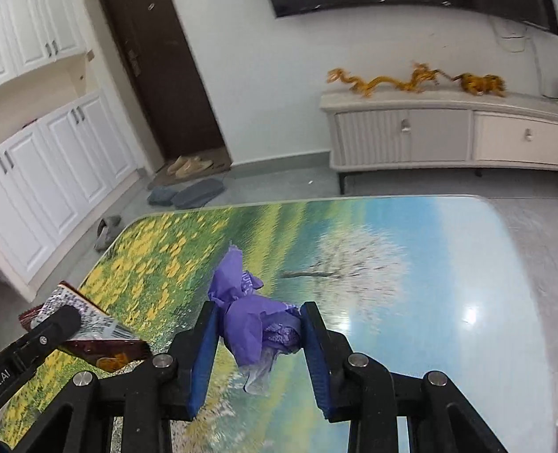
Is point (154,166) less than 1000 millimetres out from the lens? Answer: nope
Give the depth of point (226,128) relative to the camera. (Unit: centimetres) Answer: Point (226,128) sits about 145.2 centimetres away.
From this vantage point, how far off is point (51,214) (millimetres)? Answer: Maybe 1372 millimetres.
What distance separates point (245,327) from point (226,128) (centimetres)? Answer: Best guess: 150.2 centimetres.
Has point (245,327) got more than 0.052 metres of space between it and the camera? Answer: yep
